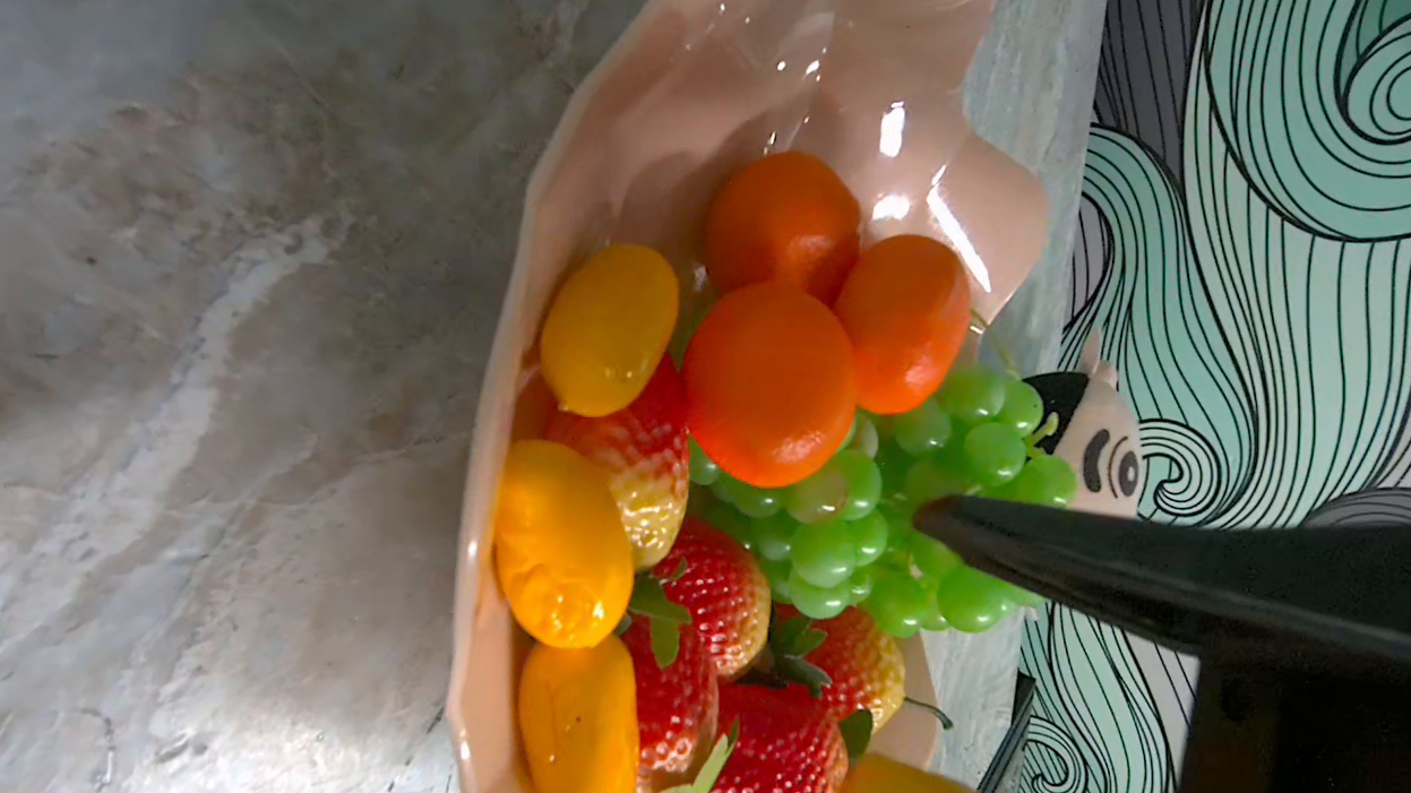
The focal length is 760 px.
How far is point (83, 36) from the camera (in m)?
0.108
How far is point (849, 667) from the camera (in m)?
0.234
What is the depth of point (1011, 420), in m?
0.242
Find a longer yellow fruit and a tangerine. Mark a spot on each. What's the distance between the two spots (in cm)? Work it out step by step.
Longer yellow fruit: at (573, 689), depth ≈ 14.4 cm
Tangerine: at (768, 378), depth ≈ 16.8 cm
Difference in the image plane ≈ 6.9 cm
Depth difference = 16.8 - 14.4 = 2.4 cm
Distance = √(difference in the image plane² + depth difference²) = √(6.9² + 2.4²) = 7.3 cm
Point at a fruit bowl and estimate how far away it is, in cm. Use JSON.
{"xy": [799, 39], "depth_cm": 17.7}
